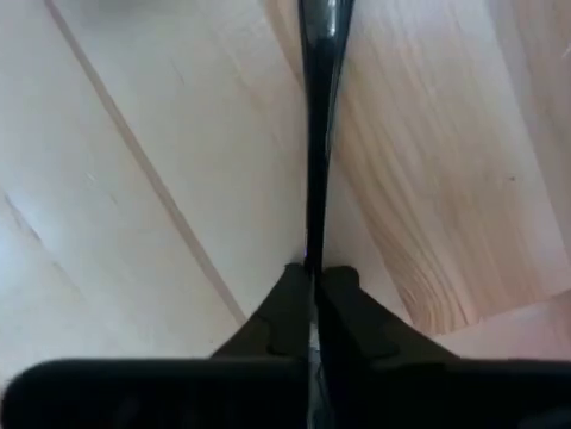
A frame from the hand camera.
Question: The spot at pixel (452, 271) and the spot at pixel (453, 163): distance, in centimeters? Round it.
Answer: roughly 3 centimeters

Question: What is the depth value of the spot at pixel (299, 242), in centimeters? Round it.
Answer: roughly 9 centimeters

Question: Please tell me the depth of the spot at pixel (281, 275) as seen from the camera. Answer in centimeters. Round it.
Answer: roughly 9 centimeters

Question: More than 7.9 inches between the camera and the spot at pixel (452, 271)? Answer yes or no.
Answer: no

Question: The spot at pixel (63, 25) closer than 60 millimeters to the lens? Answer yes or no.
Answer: no

